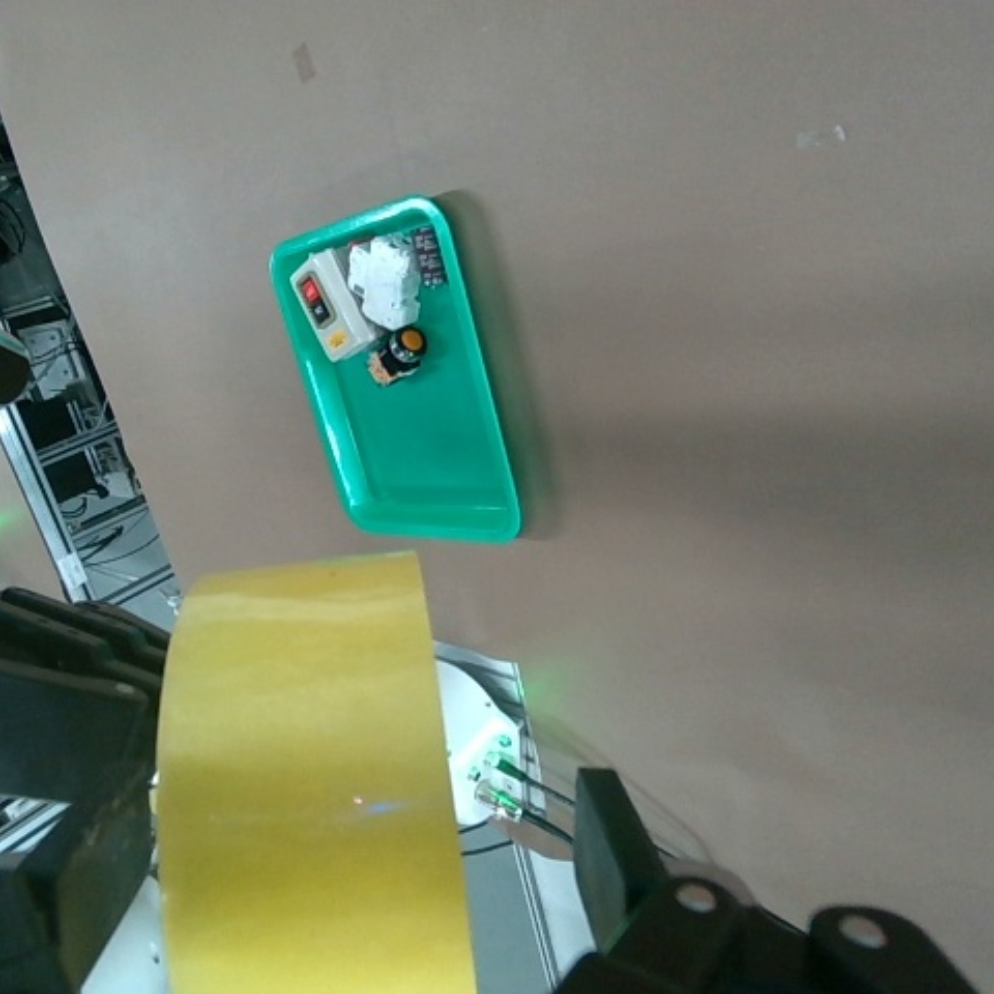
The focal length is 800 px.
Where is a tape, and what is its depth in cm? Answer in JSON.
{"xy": [315, 798], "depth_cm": 13.4}
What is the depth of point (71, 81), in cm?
104.0
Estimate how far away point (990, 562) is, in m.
0.53
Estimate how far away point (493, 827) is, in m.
1.07
